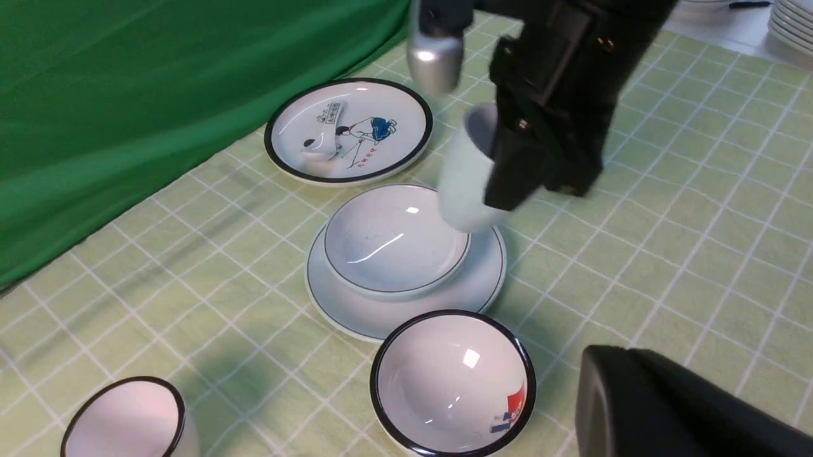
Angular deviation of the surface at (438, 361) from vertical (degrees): 59
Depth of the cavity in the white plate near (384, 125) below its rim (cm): 1.7
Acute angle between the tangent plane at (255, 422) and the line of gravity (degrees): 90
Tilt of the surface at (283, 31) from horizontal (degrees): 85
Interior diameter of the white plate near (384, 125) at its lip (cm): 17.5
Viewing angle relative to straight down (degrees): 43
